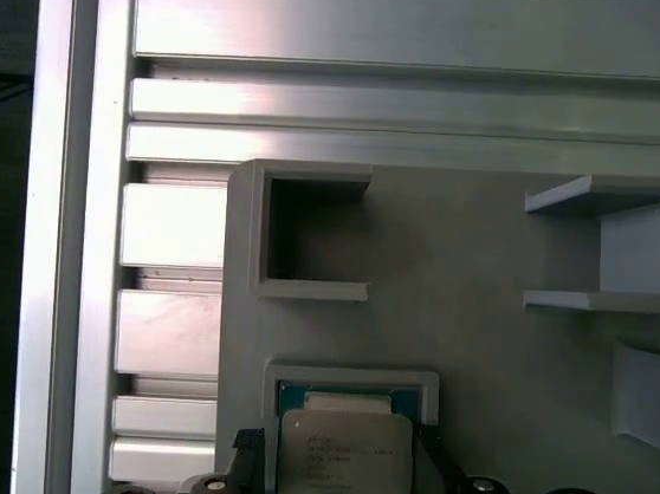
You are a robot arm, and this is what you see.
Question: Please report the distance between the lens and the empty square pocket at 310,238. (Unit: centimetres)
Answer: 16.8 centimetres

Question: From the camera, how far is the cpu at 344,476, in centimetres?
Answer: 14.7 centimetres

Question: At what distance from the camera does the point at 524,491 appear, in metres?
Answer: 0.165 metres

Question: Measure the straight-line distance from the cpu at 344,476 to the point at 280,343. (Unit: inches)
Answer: 1.9 inches

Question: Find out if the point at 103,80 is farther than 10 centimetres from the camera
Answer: yes

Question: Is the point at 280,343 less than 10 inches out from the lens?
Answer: yes

